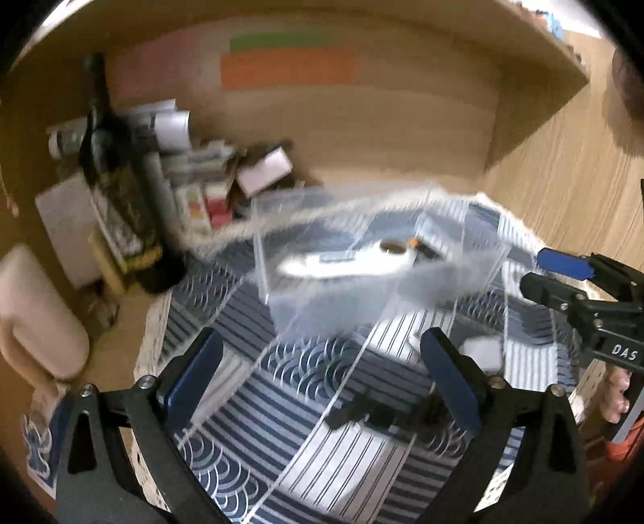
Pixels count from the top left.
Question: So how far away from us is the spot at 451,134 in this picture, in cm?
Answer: around 38.6 centimetres

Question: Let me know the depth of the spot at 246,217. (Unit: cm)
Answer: around 32.2 centimetres

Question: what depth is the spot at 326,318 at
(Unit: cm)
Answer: around 20.0 centimetres

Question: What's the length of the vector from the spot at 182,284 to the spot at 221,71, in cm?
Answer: around 30.3 centimetres

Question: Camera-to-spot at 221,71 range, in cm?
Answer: around 25.8 centimetres

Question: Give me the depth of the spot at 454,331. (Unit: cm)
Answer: around 22.4 centimetres

